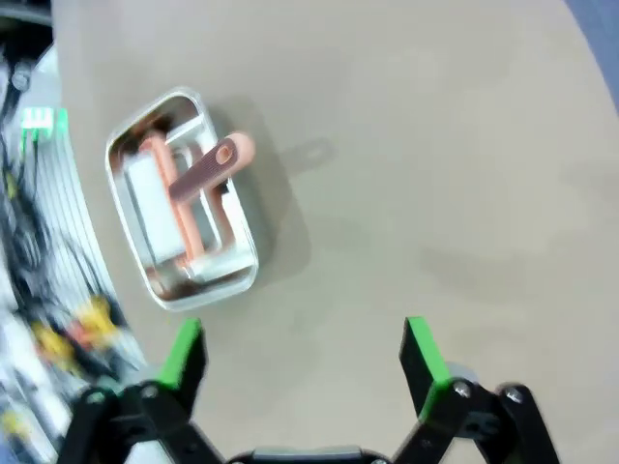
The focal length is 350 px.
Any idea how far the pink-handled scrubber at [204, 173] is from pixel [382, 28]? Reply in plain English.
Straight line: 8 inches.
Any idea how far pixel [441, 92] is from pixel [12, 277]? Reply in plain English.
Straight line: 39 inches.
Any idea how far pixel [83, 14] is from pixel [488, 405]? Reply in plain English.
Straight line: 24 inches.
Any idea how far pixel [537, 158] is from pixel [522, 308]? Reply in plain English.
Straight line: 5 inches.
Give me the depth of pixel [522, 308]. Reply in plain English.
Close to 11 inches.
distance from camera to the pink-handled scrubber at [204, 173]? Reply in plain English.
It's about 10 inches away.
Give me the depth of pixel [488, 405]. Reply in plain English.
Roughly 4 inches from the viewpoint.
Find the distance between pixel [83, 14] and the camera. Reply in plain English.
Estimated at 14 inches.
